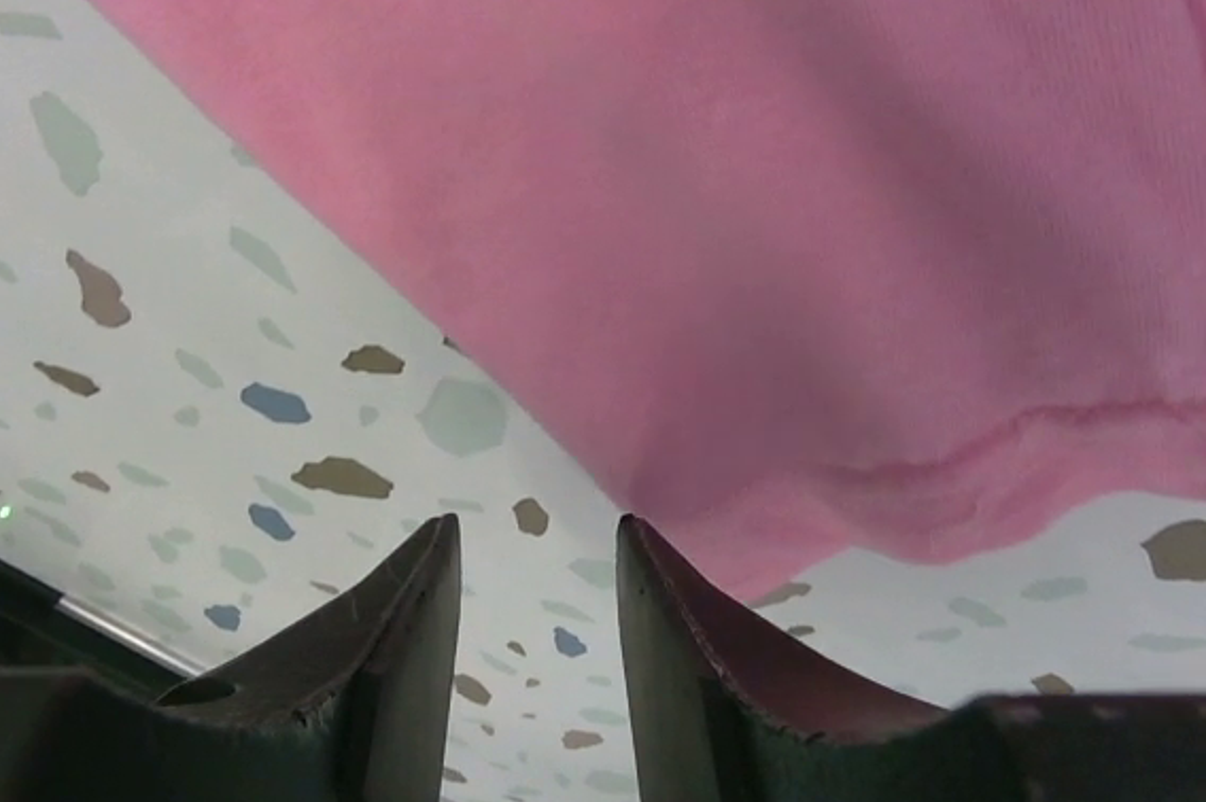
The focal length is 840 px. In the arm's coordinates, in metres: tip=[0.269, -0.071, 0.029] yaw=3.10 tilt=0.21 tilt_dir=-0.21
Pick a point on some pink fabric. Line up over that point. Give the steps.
Pink fabric: pixel (812, 208)
Spot straight below the gripper: (561, 438)
Gap right in the picture ≈ 0.035 m
Gap up in the picture ≈ 0.058 m
Picture right, in the arm's axes = (cos(yaw), sin(yaw)) = (cos(3.10), sin(3.10)) = (-0.999, 0.042)
Picture up, in the arm's axes = (-sin(yaw), cos(yaw)) = (-0.042, -0.999)
Move = gap right × picture right + gap up × picture up = 0.035 × (-0.999, 0.042) + 0.058 × (-0.042, -0.999) = (-0.037, -0.056) m
Goal = tip + move = (0.269, -0.071) + (-0.037, -0.056) = (0.232, -0.127) m
Distance to move = √((-0.037)² + (-0.056)²) = 0.067 m
Lined up before moving (within 0.02 m)? 0.067 ≥ 0.02, so no
